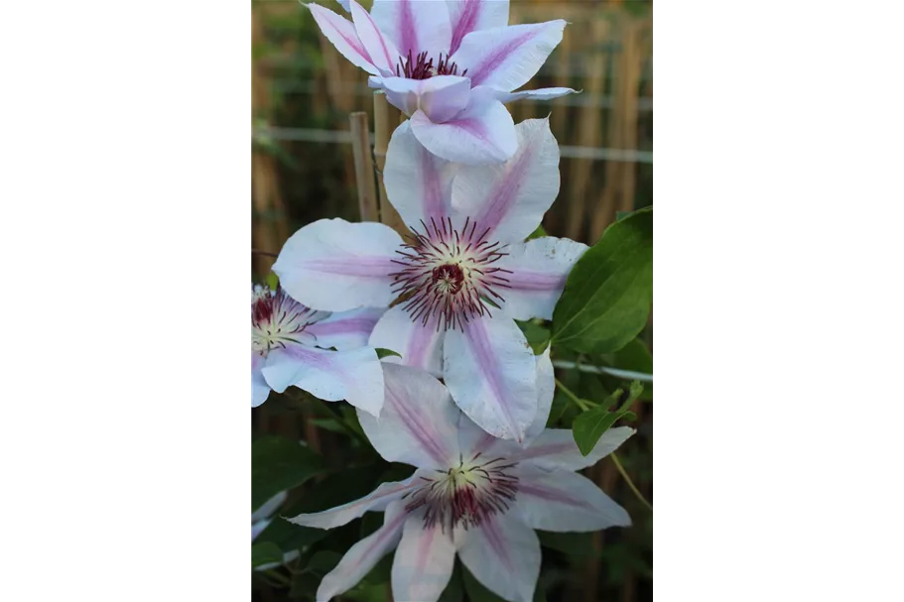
Question: Estimate the camera's range to point (586, 318). Reply in plain English.
Answer: It's roughly 627 millimetres from the lens.

Question: How far away does the flower petal at (358, 505) sit from the point where this was shot? Reply in plain English.
Answer: Its depth is about 622 millimetres.

Question: Let me know whether the white flower with pink stripe at (449, 271) is farther from the camera than 1000 millimetres. (Y/N)
Answer: N

Question: Distance from camera: which is greater, point (368, 358) or point (585, 28)? Reply in plain English.
Answer: Point (585, 28) sits farther back.

Question: Tell me the distance between the white flower with pink stripe at (449, 271) and the flower center at (450, 275). Reply in plain English.
Answer: My estimate is 2 millimetres.

Question: What distance separates the flower petal at (358, 505) from point (368, 358)? Reply in plain English.
Answer: The distance is about 67 millimetres.

